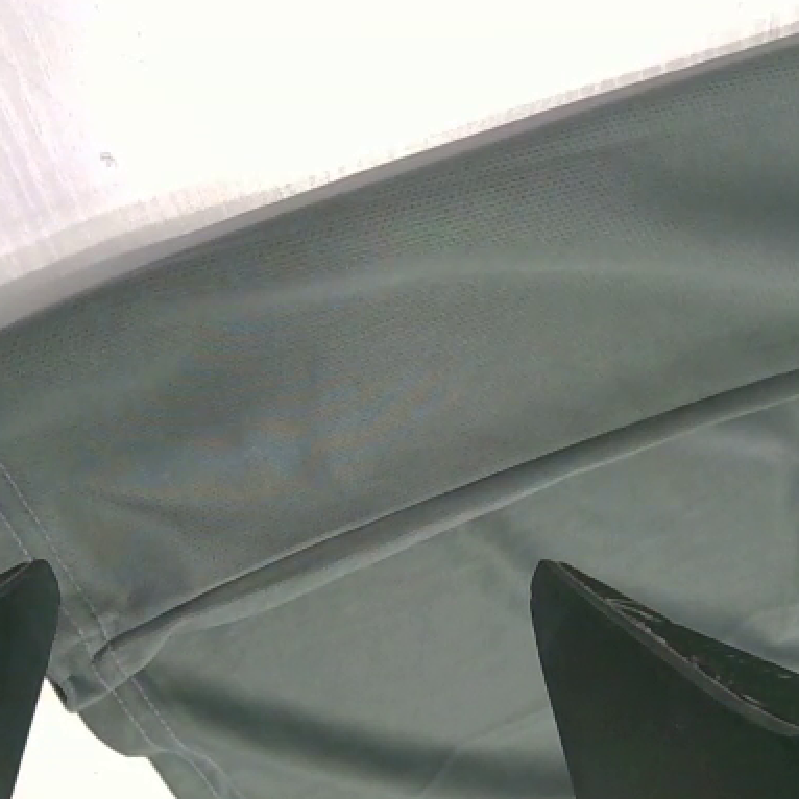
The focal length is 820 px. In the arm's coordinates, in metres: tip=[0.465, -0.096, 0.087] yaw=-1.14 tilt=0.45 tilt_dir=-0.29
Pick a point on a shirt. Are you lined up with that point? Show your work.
Shirt: pixel (462, 389)
Going straight down, the gripper lands at: (210, 415)
Error right in the picture: about 0.070 m
Error up in the picture: about -0.004 m
Picture right, in the arm's axes = (cos(yaw), sin(yaw)) = (cos(-1.14), sin(-1.14)) = (0.418, -0.909)
Picture up, in the arm's axes = (-sin(yaw), cos(yaw)) = (0.909, 0.418)
Move = error right * picture right + error up * picture up = 0.070 * (0.418, -0.909) + (-0.004) * (0.909, 0.418) = (0.026, -0.065) m
Goal = tip + move = (0.465, -0.096) + (0.026, -0.065) = (0.491, -0.161) m
Distance to move = sqrt(0.026^2 + (-0.065)^2) = 0.070 m
Lined up (within 0.02 m)? 0.070 >= 0.02, so no
